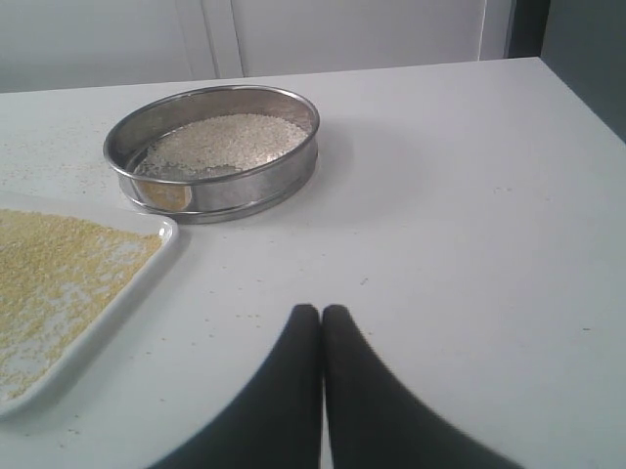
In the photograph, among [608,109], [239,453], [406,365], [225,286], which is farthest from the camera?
[608,109]

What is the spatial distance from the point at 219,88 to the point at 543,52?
0.46 metres

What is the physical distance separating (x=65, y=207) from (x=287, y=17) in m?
0.48

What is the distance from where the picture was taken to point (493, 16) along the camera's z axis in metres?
0.76

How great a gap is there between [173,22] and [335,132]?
0.40 meters

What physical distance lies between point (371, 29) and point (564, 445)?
0.67 m

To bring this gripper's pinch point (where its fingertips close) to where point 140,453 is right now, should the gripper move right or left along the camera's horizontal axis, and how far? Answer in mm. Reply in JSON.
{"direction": "left", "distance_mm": 93}

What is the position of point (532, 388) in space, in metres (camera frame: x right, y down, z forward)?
(0.128, 0.102, 0.282)

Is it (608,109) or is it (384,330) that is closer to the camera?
(384,330)

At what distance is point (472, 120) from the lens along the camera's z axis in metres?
0.56

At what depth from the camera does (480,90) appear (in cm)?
63.0

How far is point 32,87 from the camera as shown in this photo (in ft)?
2.85

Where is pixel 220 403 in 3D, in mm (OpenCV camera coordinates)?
(-54, 113, 288)

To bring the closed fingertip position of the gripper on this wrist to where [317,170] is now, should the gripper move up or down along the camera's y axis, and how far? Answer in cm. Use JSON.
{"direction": "up", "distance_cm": 7.5}

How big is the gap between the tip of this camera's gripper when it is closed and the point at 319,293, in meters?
0.23

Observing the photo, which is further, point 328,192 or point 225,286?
point 328,192

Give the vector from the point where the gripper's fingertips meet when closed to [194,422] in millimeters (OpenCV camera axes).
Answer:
(-67, 89, 159)

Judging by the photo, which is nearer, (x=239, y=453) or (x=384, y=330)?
(x=239, y=453)

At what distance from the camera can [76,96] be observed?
698 millimetres

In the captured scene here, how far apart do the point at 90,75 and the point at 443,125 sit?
62.7 cm

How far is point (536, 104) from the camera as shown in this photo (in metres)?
0.59

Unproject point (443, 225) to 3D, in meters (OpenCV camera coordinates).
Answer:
(0.111, 0.011, 0.408)

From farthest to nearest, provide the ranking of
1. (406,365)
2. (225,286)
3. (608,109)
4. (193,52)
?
(193,52) → (608,109) → (225,286) → (406,365)

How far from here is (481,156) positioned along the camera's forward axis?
0.49 metres

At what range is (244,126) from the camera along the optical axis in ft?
1.82

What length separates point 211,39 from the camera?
80.0 centimetres
